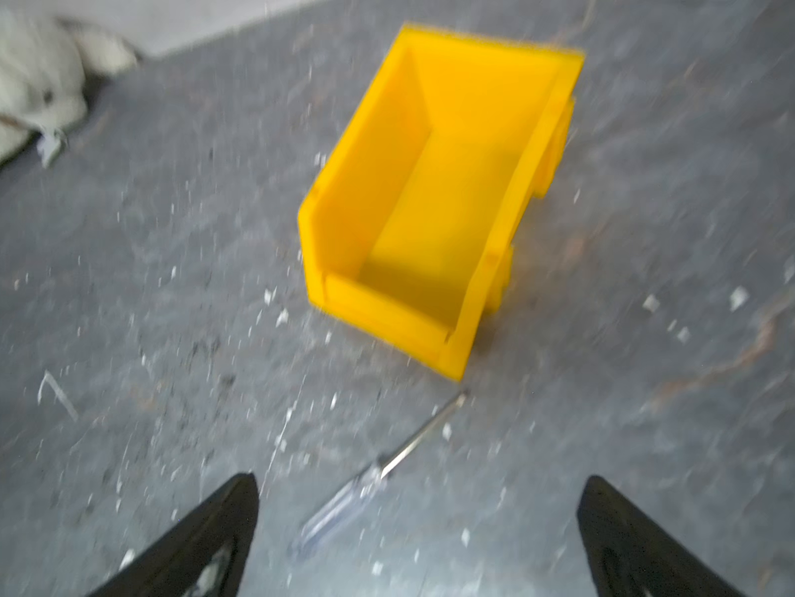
**Question:** Before approaching the yellow bin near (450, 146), how far must I move horizontally and vertically to be lined up?
a) 0.015 m to the right; 0.069 m down
b) 0.015 m to the right; 0.069 m up
**Answer:** b) 0.015 m to the right; 0.069 m up

**Question:** What planar nudge makes the fingers point straight at the screwdriver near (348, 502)?
a) 0.057 m to the left; 0.130 m down
b) 0.057 m to the right; 0.130 m up
c) 0.057 m to the left; 0.130 m up
d) 0.057 m to the right; 0.130 m down
**Answer:** a) 0.057 m to the left; 0.130 m down

**Question:** How far does the hand need to go straight ahead to be even with the yellow bin?
a) 0.168 m
b) 0.245 m
c) 0.115 m
**Answer:** b) 0.245 m

**Question:** How much approach distance remains between the fingertips and the screwdriver?
a) 0.059 m
b) 0.117 m
c) 0.164 m
d) 0.083 m
**Answer:** d) 0.083 m

